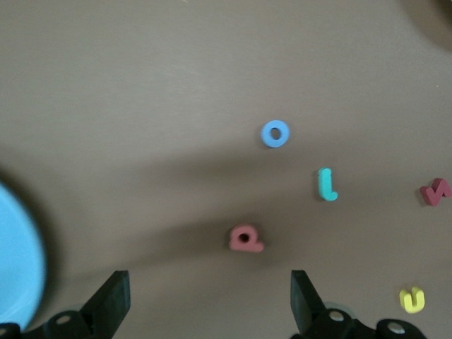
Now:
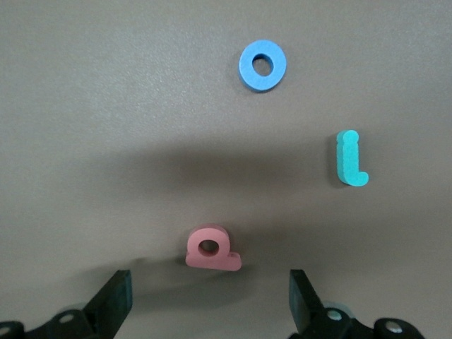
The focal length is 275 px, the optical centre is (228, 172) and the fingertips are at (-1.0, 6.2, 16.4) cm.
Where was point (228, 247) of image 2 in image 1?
[255, 238]
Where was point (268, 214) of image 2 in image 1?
[278, 217]
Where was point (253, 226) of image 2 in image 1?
[269, 224]
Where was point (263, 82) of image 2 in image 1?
[275, 143]
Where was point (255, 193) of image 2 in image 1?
[271, 204]
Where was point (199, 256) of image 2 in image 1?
[238, 243]
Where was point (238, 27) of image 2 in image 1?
[262, 111]
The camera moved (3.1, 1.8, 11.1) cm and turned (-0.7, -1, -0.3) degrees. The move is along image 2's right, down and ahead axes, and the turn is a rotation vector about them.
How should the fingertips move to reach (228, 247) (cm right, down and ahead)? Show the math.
Same point in image 1: (255, 238)
Lens distortion: small
Corrected for the turn = (255, 238) rotated by (0.7, 1, 0.3) degrees = (259, 235)
Parallax in x = 259 - 228 = 31 px
Pixels from centre = 259 - 228 = 31 px
Depth = (focal length * move right - pixels from centre * move ahead) / parallax = (275 * 3.1 - 31 * 11.1) / 31 = (852.5 - 344.1) / 31 = 508.4 / 31 = 16.4 cm
Right of the camera = (x - centre x) * depth / focal length = (228 - 228) * 16.4 / 275 = 0.0 cm
Down from the camera = (y - centre y) * depth / focal length = (247 - 172) * 16.4 / 275 = 4.5 cm
Offset = (right, down, depth) - fingertips = (0.0, 4.5, 16.4) - (-1.0, 6.2, 16.4) = (1.0, -1.7, 0.0) cm
Is that point where the fingertips would close? maybe
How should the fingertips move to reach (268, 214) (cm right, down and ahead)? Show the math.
Same point in image 1: (278, 217)
Lens distortion: small
Corrected for the turn = (278, 217) rotated by (0.7, 1, 0.3) degrees = (283, 214)
Parallax in x = 283 - 268 = 15 px
Pixels from centre = 283 - 228 = 55 px
Depth = (focal length * move right - pixels from centre * move ahead) / parallax = (275 * 3.1 - 55 * 11.1) / 15 = (852.5 - 610.5) / 15 = 242 / 15 = 16.1 cm
Right of the camera = (x - centre x) * depth / focal length = (268 - 228) * 16.1 / 275 = 2.3 cm
Down from the camera = (y - centre y) * depth / focal length = (214 - 172) * 16.1 / 275 = 2.5 cm
Offset = (right, down, depth) - fingertips = (2.3, 2.5, 16.1) - (-1.0, 6.2, 16.4) = (3.3, -3.7, -0.3) cm
Is that point where the fingertips would close? no
